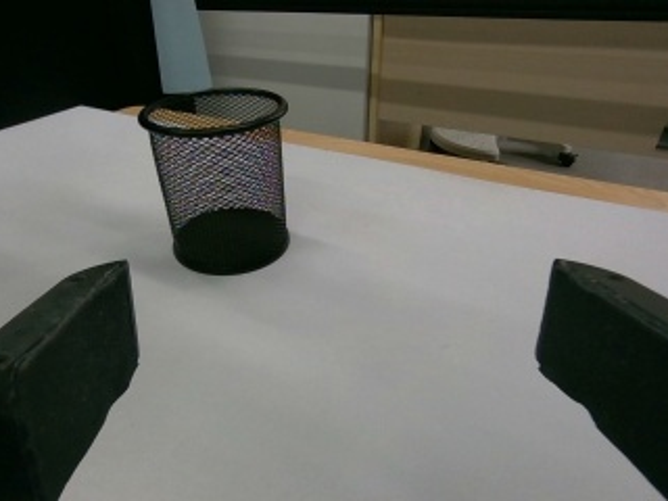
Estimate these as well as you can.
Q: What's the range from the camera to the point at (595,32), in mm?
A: around 1174 millimetres
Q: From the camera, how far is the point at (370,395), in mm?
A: around 215 millimetres
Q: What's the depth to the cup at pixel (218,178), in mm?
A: around 258 millimetres
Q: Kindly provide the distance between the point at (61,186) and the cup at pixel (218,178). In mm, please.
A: around 237 millimetres
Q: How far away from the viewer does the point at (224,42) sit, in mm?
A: around 1632 millimetres
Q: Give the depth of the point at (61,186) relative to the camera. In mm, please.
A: around 403 millimetres
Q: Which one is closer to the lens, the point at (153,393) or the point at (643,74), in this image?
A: the point at (153,393)
